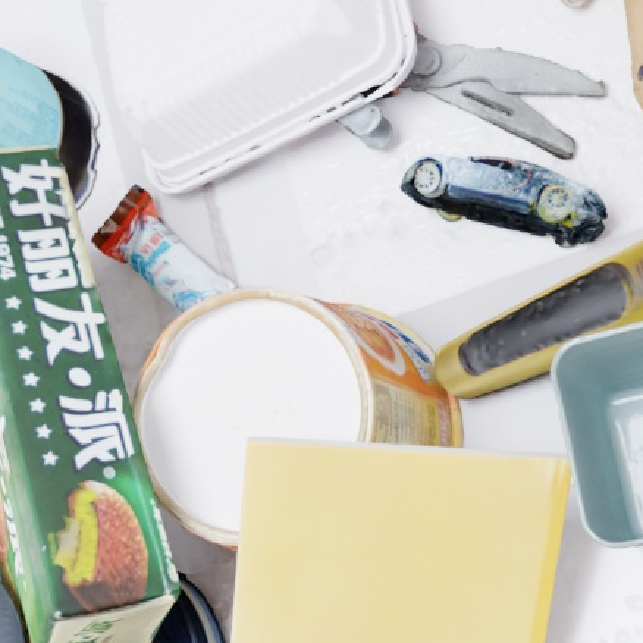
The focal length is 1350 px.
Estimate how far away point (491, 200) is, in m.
0.657
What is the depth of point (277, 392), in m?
0.608
